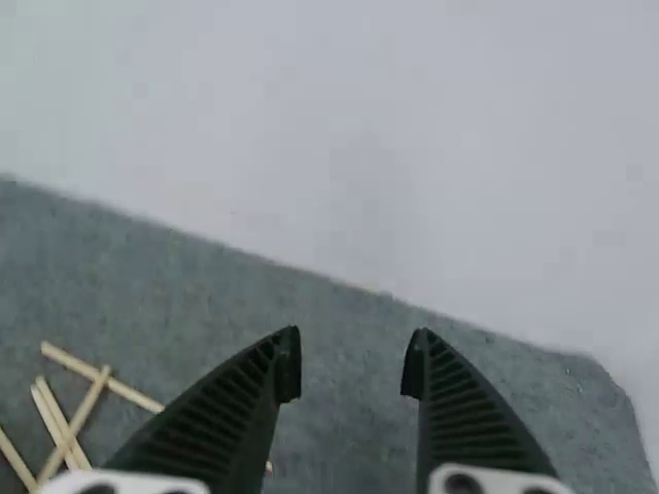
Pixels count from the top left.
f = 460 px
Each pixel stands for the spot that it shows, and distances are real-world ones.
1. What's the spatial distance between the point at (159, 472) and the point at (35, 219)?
approximately 444 mm
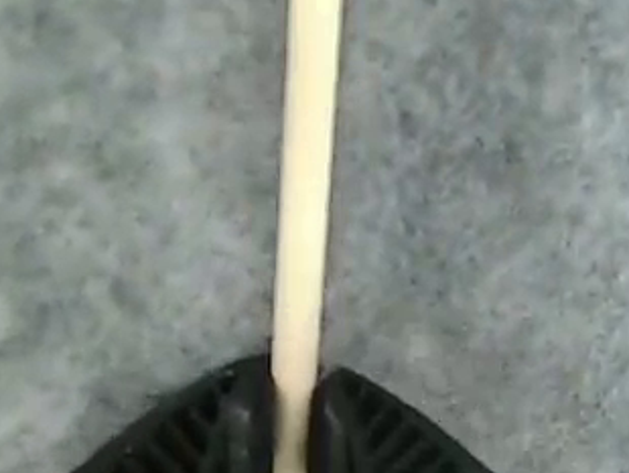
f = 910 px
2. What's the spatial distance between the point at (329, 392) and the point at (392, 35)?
approximately 49 mm
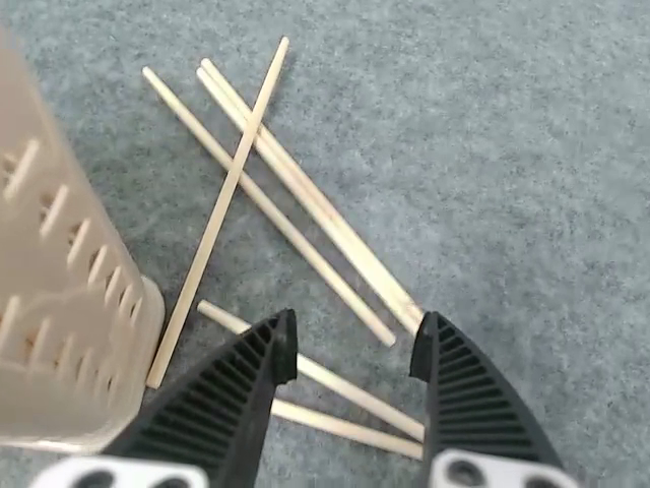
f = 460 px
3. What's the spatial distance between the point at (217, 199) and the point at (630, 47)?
approximately 306 mm
